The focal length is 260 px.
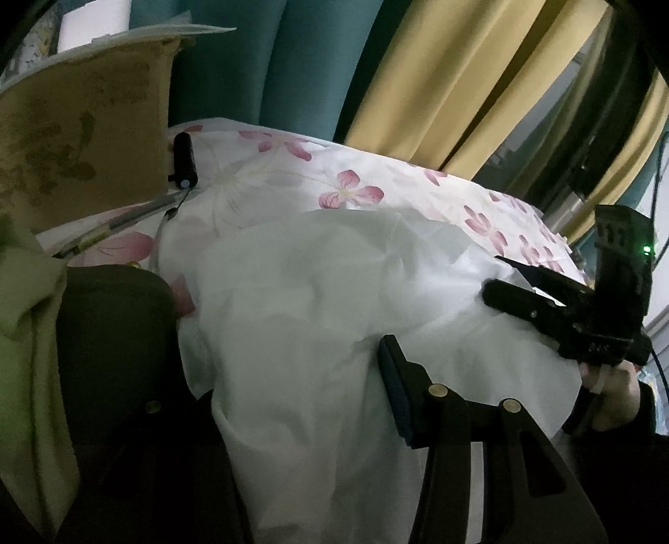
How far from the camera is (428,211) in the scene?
0.331 m

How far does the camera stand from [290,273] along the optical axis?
132 millimetres

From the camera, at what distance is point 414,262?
159 millimetres

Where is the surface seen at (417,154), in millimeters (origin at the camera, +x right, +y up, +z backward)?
(149, 211, -400)

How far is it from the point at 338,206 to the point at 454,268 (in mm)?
134

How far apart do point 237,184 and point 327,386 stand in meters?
0.193

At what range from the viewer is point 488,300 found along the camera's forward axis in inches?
6.15

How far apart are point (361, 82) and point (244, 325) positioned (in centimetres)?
33.9

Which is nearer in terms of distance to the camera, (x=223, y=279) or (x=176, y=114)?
(x=223, y=279)

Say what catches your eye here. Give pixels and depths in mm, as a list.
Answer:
- large white garment [318,317]: 120 mm
- pink-flower sheet [351,193]: 279 mm
- black cylinder [184,161]: 190 mm

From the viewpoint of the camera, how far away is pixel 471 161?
426 mm

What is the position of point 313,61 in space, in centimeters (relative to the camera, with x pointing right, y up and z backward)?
(-2.1, 24.9, -22.5)

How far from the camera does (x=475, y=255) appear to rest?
16.8 centimetres

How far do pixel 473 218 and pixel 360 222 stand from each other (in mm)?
324

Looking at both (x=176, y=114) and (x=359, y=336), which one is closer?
(x=359, y=336)

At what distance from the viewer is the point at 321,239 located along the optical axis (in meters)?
0.147

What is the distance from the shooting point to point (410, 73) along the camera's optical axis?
246mm

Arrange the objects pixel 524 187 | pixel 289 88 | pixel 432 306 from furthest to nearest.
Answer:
pixel 524 187 → pixel 289 88 → pixel 432 306
